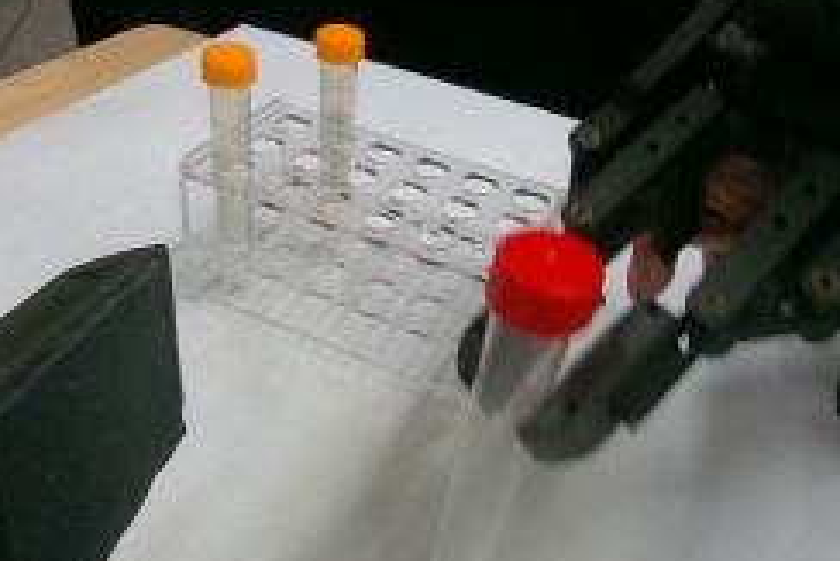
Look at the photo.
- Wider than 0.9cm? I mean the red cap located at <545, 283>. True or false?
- true
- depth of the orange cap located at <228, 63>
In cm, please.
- 28.9cm
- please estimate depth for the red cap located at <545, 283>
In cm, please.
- 13.6cm
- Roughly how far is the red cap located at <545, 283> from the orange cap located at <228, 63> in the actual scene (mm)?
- 200mm
